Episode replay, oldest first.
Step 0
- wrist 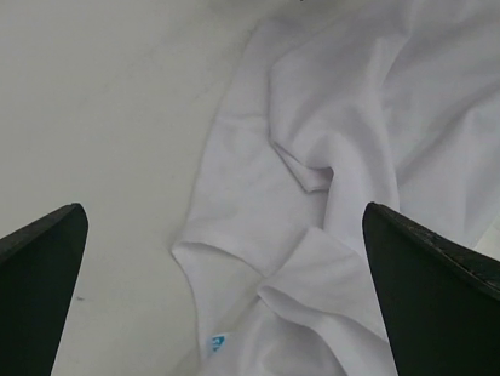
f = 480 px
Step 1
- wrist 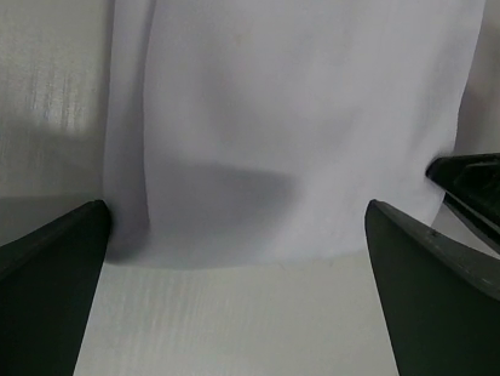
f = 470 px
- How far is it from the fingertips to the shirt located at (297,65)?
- around 0.074m
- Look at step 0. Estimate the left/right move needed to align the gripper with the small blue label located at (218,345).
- left by 0.006m
